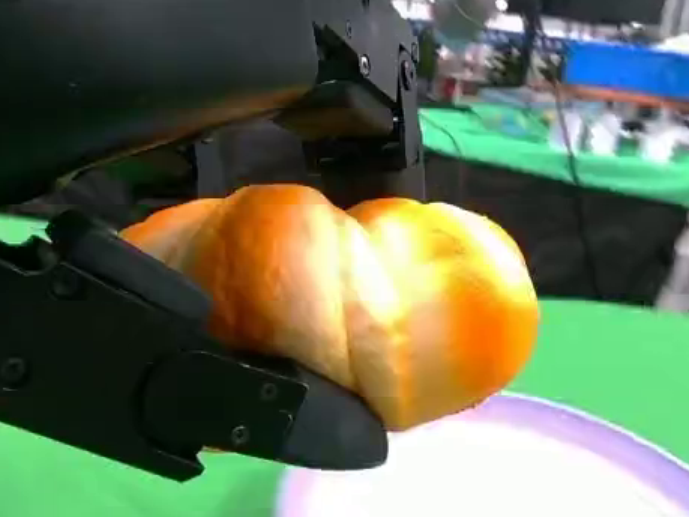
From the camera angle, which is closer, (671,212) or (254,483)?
(254,483)

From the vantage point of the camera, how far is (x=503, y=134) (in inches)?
39.50

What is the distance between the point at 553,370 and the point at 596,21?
2655 millimetres

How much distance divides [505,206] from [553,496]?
0.740 meters

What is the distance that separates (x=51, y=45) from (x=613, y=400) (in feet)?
1.277

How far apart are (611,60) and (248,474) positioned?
3.219 ft

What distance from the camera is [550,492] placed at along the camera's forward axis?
27.7 cm

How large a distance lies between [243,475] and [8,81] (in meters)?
0.243

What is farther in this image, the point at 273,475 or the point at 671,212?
the point at 671,212

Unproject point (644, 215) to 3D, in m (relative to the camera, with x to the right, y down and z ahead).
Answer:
(0.475, -0.068, 0.944)

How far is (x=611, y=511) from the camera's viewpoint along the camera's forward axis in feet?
0.880

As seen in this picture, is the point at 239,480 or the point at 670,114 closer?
the point at 239,480

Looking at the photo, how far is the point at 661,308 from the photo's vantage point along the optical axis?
981 mm

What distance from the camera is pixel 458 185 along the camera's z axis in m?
0.966

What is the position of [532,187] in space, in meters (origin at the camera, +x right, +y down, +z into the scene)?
(0.300, -0.115, 0.956)

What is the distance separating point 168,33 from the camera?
70 mm

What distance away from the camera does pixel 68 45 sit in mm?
61

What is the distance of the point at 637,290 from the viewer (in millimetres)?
974

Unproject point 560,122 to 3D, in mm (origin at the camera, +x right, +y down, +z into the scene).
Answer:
(334, -211, 920)

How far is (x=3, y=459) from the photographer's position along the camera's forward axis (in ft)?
0.850

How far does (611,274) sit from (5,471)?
3.047ft
